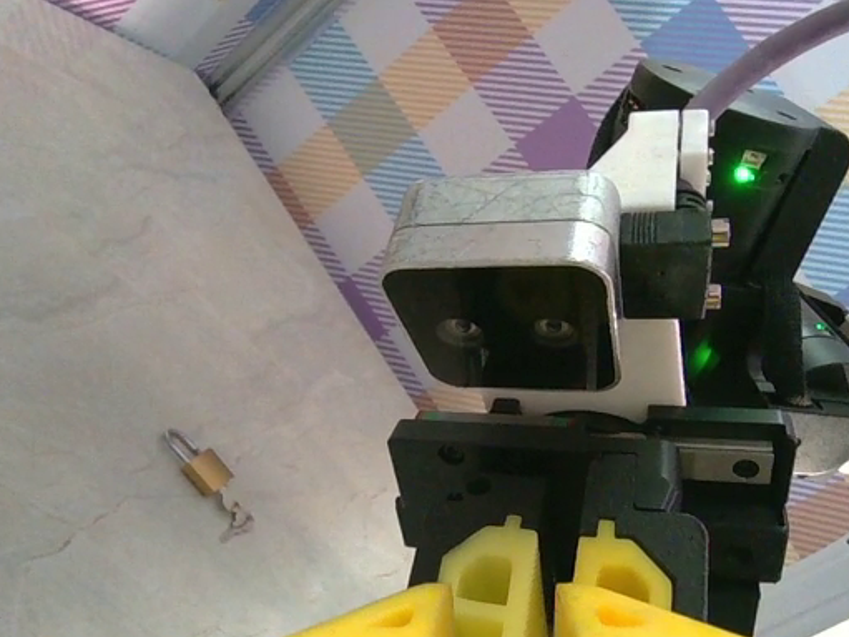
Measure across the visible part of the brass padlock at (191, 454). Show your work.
True span ≈ 5.0 cm
Edges: (171, 430), (222, 489)
Span in pixels = √((222 − 171)² + (489 − 430)²) = 78 px
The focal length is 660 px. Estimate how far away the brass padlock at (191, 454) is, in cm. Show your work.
Distance from the camera = focal length × true span / span in pixels = 660 × 5.0 / 78 = 42.3 cm
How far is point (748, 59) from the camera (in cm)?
14.5
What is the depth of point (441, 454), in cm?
15.9
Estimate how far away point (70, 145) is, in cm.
48.8
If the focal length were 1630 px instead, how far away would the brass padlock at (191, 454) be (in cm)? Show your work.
Distance from the camera = focal length × true span / span in pixels = 1630 × 5.0 / 78 = 104.5 cm
